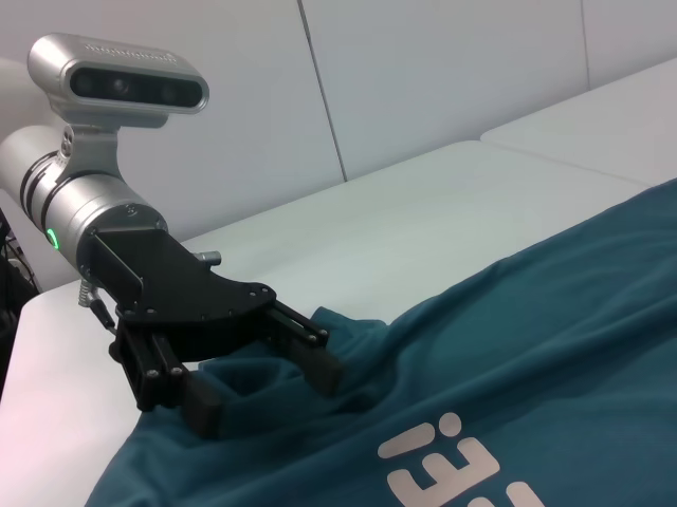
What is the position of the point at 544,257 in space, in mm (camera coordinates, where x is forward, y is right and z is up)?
(501, 155, 0)

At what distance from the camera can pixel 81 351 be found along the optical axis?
58.2cm

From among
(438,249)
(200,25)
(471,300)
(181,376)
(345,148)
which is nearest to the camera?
(181,376)

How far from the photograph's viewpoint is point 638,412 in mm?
331

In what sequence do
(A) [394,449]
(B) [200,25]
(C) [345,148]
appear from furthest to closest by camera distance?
(C) [345,148] → (B) [200,25] → (A) [394,449]

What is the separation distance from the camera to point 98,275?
0.371 metres

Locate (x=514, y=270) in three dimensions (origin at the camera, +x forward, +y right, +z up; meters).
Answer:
(0.493, 0.131, -0.011)

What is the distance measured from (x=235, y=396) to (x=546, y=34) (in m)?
0.670

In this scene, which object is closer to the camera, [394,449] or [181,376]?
[181,376]

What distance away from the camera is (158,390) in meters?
0.289

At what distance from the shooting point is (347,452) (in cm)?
35.9

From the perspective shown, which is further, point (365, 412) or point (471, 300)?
point (471, 300)

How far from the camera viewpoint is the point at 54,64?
34.2 centimetres

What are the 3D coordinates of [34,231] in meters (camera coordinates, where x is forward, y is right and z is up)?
(0.739, -0.354, 0.028)

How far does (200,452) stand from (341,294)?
199mm

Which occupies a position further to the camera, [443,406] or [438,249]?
[438,249]

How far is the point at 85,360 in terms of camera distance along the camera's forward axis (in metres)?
0.562

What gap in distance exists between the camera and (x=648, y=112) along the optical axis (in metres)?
0.752

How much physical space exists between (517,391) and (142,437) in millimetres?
238

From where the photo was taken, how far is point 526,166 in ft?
2.302

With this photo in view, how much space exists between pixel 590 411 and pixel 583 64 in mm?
678

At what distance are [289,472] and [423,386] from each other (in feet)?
0.315

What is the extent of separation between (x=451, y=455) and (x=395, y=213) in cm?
37.6
